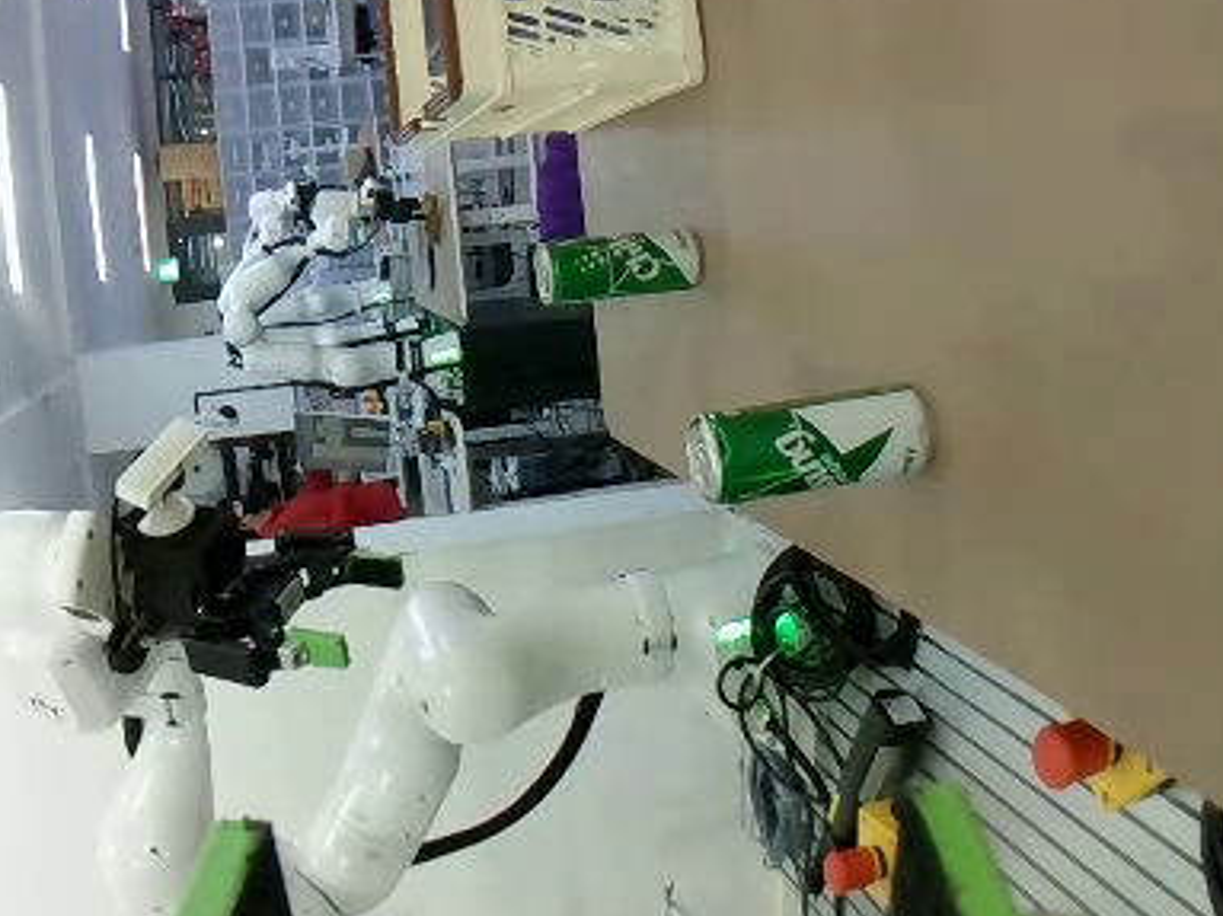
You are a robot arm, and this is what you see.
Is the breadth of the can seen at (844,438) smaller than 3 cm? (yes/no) No
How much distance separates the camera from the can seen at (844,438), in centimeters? 61.7
